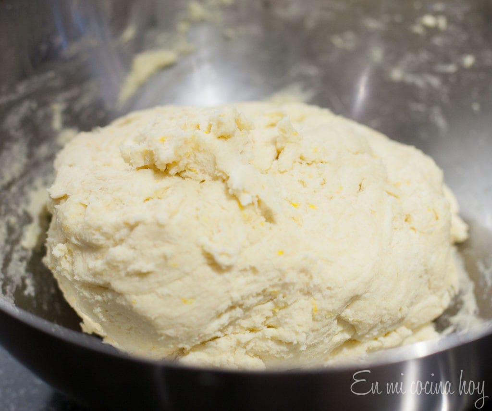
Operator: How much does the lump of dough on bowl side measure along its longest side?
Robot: 165 mm.
